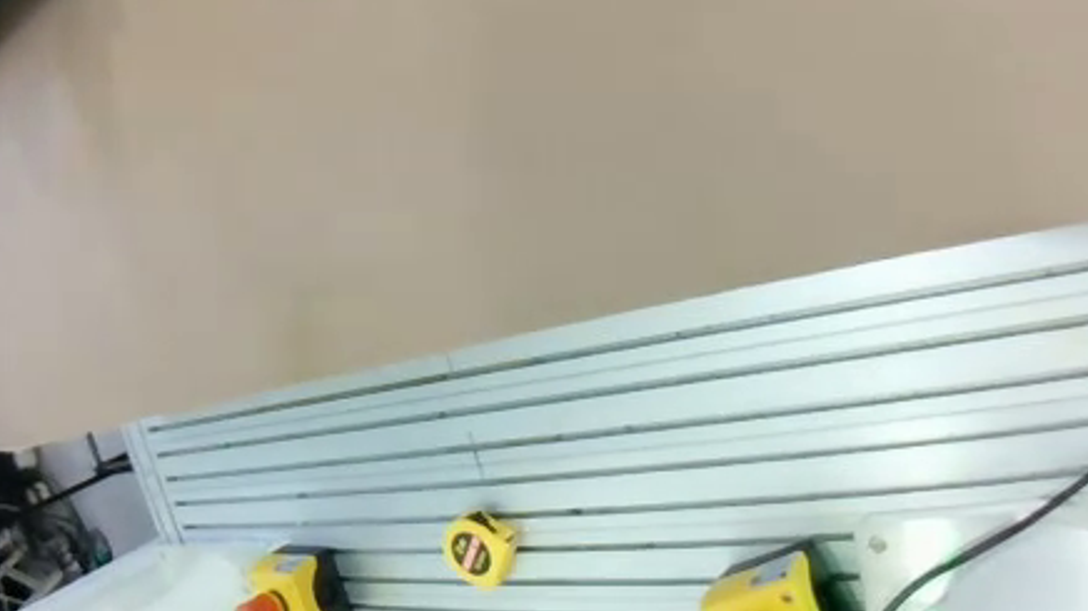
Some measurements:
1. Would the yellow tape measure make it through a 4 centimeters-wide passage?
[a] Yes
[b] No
b
